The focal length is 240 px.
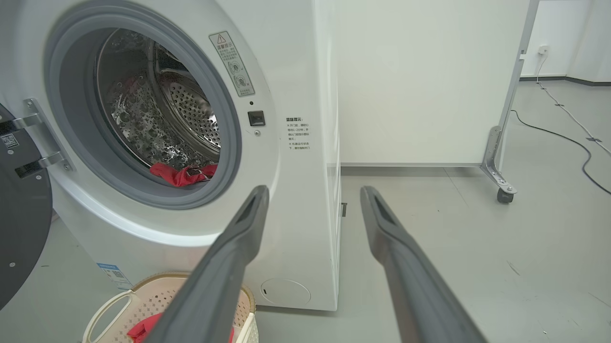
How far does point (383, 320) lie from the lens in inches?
18.79

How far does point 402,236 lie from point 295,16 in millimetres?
230

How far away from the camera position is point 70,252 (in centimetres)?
74.0

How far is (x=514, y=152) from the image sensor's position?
3.372 ft

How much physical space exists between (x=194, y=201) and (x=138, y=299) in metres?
0.251

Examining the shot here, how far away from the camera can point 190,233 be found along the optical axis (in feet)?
1.424

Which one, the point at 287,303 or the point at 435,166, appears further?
the point at 435,166

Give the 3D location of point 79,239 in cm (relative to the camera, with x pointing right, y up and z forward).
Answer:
(-46.8, -14.6, 47.4)

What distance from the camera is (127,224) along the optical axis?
440 millimetres

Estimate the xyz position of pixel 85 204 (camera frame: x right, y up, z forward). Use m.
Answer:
(-0.400, -0.064, 0.417)

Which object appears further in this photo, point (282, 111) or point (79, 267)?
point (79, 267)

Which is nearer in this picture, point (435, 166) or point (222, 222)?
point (222, 222)

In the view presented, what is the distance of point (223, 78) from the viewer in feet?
0.928

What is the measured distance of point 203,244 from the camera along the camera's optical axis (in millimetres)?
419

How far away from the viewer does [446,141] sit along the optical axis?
82.5cm

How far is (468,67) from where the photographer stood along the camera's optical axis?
68.3 cm

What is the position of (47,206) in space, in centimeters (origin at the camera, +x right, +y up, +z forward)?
(-41.5, -6.1, 36.2)

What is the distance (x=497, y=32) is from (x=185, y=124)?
914mm

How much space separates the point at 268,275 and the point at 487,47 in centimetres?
82.8

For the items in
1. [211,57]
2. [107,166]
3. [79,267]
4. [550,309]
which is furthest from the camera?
[79,267]

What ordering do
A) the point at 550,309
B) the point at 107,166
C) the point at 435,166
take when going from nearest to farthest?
the point at 107,166
the point at 550,309
the point at 435,166

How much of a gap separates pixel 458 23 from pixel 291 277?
776mm

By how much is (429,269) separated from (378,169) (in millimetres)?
983
